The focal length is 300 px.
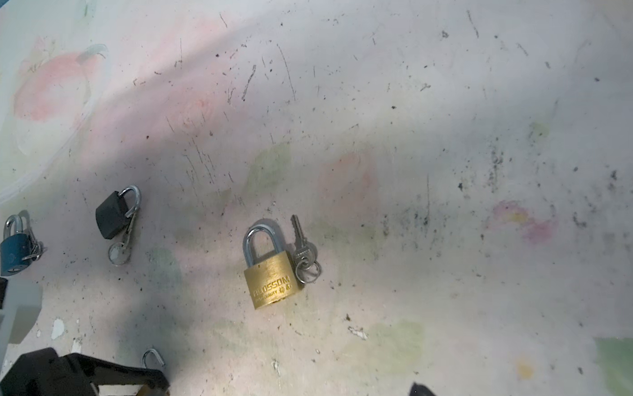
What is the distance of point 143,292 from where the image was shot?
0.785 feet

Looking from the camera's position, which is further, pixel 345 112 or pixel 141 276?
pixel 141 276

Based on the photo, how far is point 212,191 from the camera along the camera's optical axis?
23.8 cm

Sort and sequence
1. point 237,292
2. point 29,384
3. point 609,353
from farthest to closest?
point 237,292
point 609,353
point 29,384

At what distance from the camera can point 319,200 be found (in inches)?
8.21

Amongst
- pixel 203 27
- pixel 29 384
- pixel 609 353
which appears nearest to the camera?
pixel 29 384

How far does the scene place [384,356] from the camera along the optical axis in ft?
0.572

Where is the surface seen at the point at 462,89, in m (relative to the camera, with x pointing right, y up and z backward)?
(0.084, 0.058, -0.196)

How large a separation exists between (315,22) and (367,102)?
0.254 ft

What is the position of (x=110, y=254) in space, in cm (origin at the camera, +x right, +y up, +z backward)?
(-19.3, -5.0, -26.1)

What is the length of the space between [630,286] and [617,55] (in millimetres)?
107

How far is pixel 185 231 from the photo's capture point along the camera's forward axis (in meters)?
0.238

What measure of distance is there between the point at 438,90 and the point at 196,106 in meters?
0.189

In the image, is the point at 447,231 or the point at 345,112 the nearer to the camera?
the point at 447,231

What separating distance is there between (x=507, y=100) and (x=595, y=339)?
0.120 meters

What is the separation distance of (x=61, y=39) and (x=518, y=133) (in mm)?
485

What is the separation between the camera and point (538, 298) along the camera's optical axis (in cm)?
16.1

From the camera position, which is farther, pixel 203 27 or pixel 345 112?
pixel 203 27

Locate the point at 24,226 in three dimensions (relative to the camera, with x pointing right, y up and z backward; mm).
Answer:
(-339, -30, -315)

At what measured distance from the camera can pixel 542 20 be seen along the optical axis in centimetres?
19.2

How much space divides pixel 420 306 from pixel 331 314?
5.2 cm

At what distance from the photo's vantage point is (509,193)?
17.6cm

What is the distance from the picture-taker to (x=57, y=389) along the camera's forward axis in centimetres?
12.5
